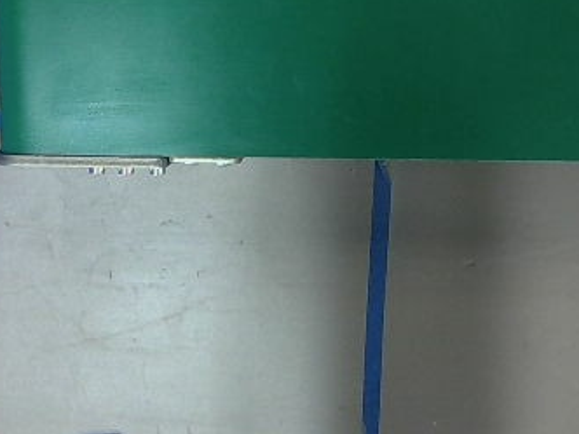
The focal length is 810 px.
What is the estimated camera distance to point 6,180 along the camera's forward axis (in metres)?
0.45

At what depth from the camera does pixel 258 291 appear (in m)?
0.46

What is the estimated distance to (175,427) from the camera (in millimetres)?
481

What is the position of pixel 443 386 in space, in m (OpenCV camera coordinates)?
(0.090, 0.098, 0.475)

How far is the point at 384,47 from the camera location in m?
0.37

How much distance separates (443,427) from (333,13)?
0.26 m

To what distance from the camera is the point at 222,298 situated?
0.47 m

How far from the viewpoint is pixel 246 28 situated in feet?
1.21

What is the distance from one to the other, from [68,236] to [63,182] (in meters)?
0.03

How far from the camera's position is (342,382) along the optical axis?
0.47 meters

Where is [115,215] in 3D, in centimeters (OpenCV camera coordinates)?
(-9.7, -0.1, 45.5)

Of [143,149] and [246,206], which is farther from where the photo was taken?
[246,206]

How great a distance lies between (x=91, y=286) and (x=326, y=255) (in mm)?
134

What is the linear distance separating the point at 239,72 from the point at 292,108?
0.097 feet

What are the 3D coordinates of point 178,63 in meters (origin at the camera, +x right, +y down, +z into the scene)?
(-0.051, -0.071, 0.371)

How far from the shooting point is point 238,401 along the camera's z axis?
478 mm

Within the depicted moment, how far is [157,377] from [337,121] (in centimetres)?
19.5

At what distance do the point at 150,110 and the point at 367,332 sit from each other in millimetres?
184

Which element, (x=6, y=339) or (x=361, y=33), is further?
(x=6, y=339)

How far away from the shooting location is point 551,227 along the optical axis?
1.493 feet

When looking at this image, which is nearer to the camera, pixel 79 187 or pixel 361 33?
pixel 361 33
